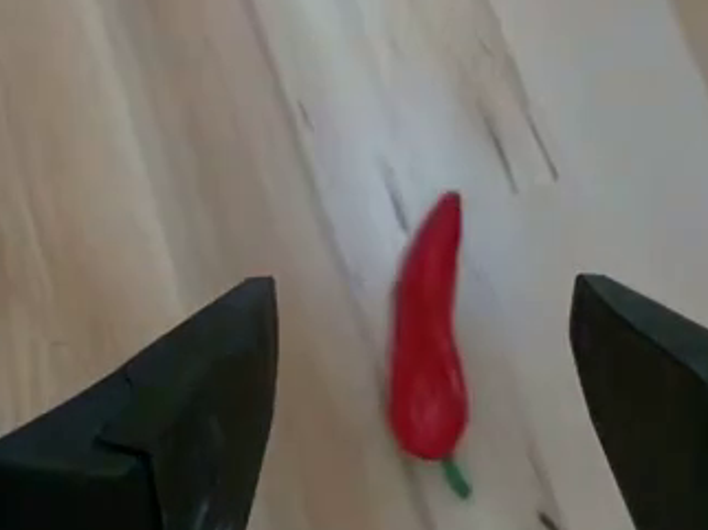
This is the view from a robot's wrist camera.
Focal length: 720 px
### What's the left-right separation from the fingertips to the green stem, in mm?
9 to the right

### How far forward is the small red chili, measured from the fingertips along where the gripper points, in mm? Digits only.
27

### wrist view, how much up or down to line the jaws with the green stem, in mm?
52 down

